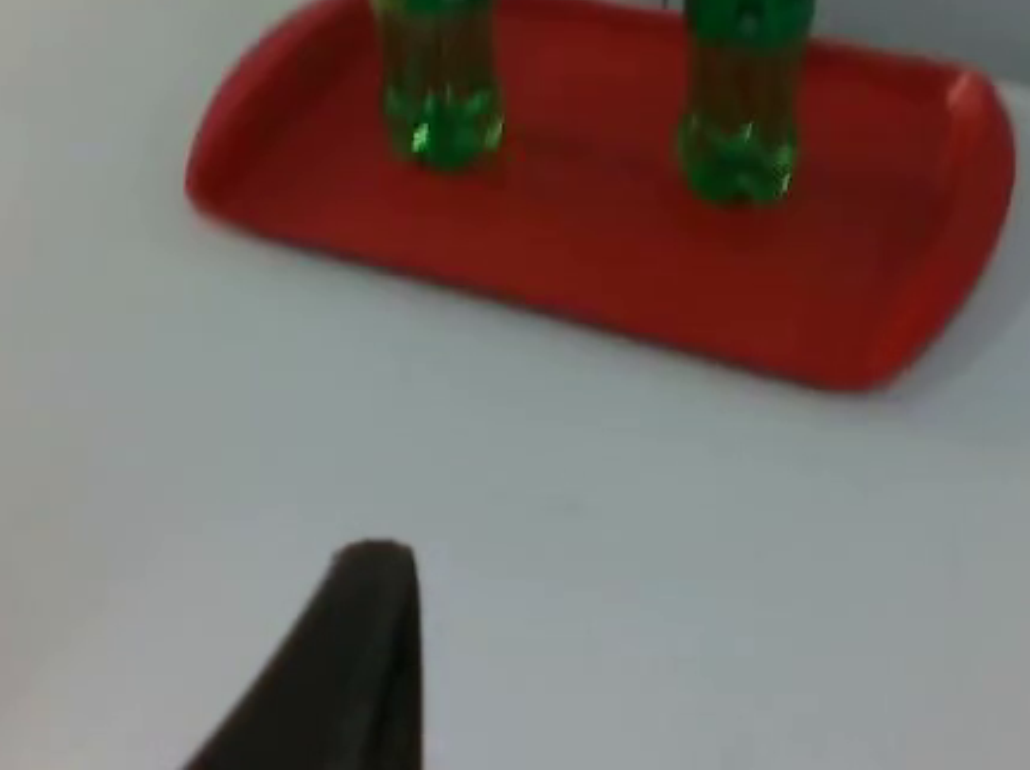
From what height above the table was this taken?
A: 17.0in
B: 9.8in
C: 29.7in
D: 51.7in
A
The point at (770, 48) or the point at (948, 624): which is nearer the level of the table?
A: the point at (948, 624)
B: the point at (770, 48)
A
